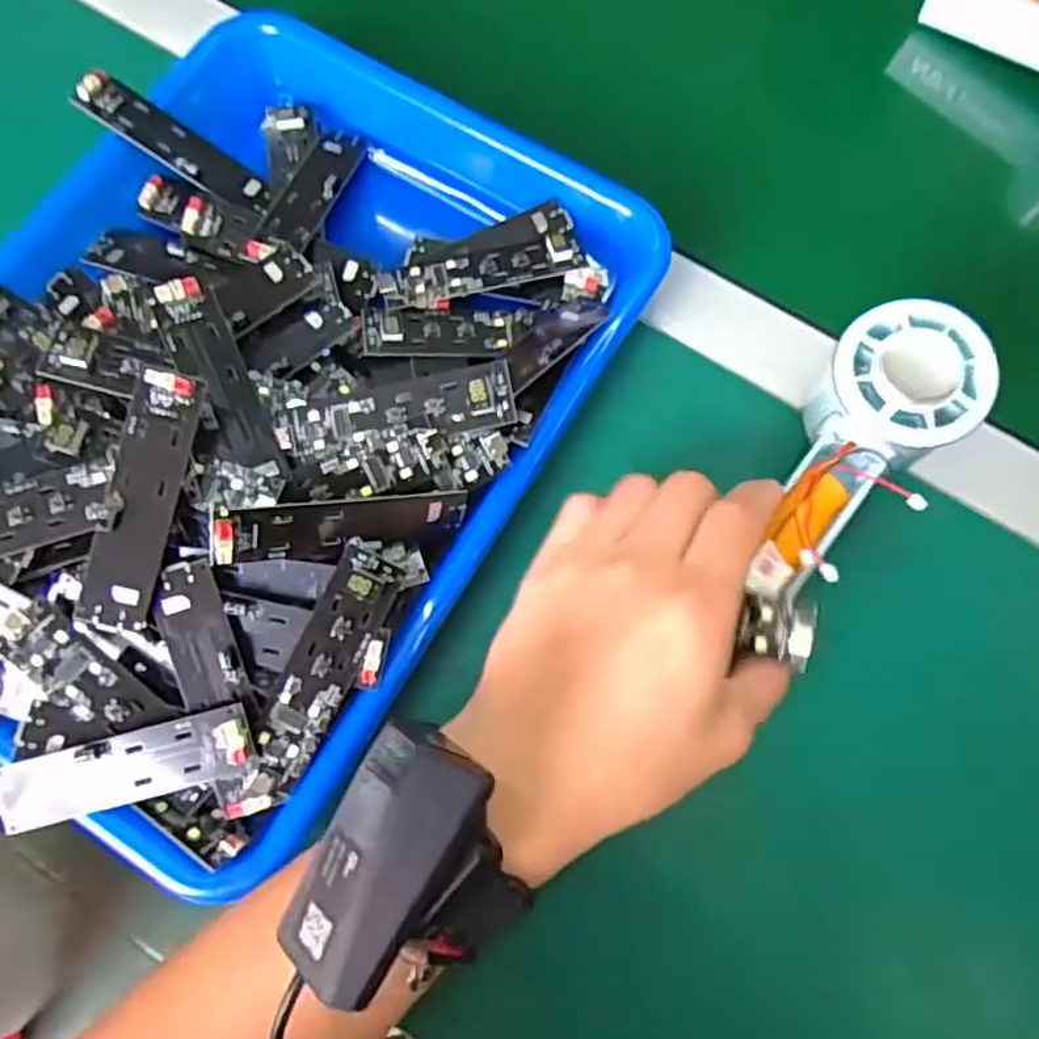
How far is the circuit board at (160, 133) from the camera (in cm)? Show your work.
Edges: (79, 80), (267, 208)
Actual size ≈ 10.4 cm
Apparent size = √((267 − 79)² + (208 − 80)²) = 227 px
Focal length ≈ 750 px
Distance = focal length × actual size / apparent size = 750 × 10.4 / 227 = 34.4 cm
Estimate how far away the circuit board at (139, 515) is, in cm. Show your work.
Edges: (177, 373), (106, 627)
Actual size ≈ 9.1 cm
Apparent size = √((177 − 106)² + (627 − 373)²) = 264 px
Distance = focal length × actual size / apparent size = 750 × 9.1 / 264 = 25.9 cm
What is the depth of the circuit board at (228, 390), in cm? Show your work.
Edges: (173, 279), (263, 474)
Actual size ≈ 8.0 cm
Apparent size = √((263 − 173)² + (474 − 279)²) = 215 px
Distance = focal length × actual size / apparent size = 750 × 8.0 / 215 = 27.9 cm
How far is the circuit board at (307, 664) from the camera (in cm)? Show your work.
Edges: (353, 542), (226, 817)
Actual size ≈ 10.7 cm
Apparent size = √((353 − 226)² + (817 − 542)²) = 303 px
Distance = focal length × actual size / apparent size = 750 × 10.7 / 303 = 26.5 cm
